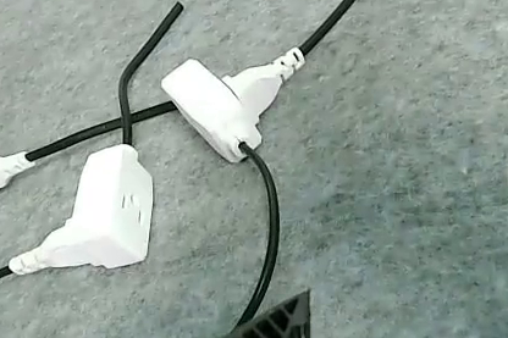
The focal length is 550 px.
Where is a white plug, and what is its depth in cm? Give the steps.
Location: (105, 232)
Edges: (73, 210), (141, 260)
Size in pixels = √((141 - 73)² + (260 - 210)²) = 84 px
Actual size ≈ 3.4 cm
Distance = focal length × actual size / size in pixels = 550 × 3.4 / 84 = 22.3 cm
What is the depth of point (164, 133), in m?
0.277
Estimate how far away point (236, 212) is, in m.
0.232
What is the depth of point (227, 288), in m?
0.214
